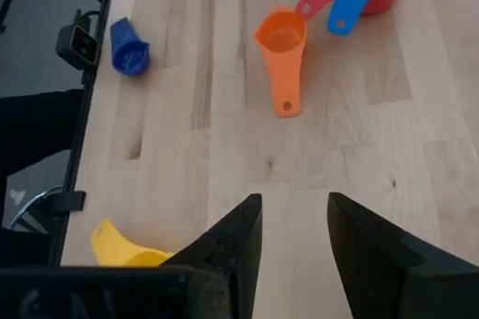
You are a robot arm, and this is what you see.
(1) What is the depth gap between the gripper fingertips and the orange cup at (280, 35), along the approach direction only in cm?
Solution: 31.1 cm.
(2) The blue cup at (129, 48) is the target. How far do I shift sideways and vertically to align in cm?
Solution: Left by 20.2 cm; up by 4.7 cm.
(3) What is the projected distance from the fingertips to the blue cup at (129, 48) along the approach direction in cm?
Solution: 35.0 cm.
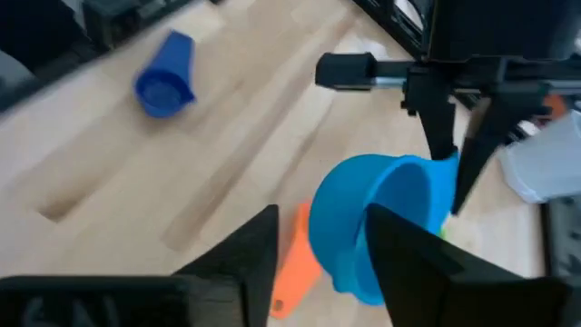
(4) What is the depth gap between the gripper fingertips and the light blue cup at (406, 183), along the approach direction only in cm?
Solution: 3.8 cm.
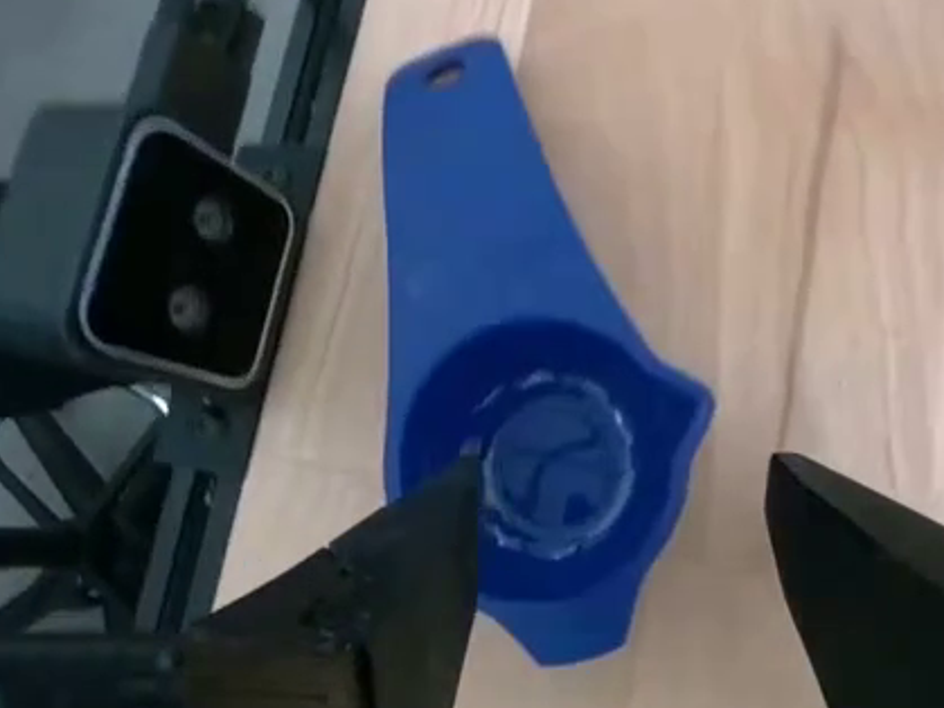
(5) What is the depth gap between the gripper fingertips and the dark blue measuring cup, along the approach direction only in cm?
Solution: 3.7 cm.
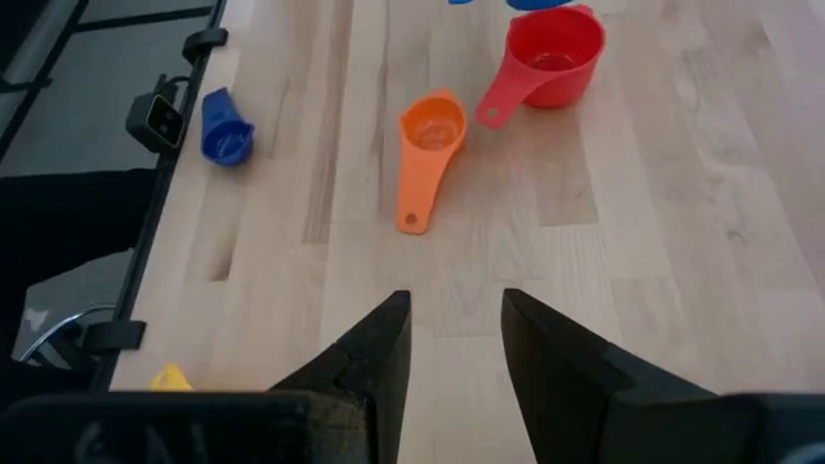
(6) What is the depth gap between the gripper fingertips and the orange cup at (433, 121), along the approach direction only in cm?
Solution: 31.8 cm.
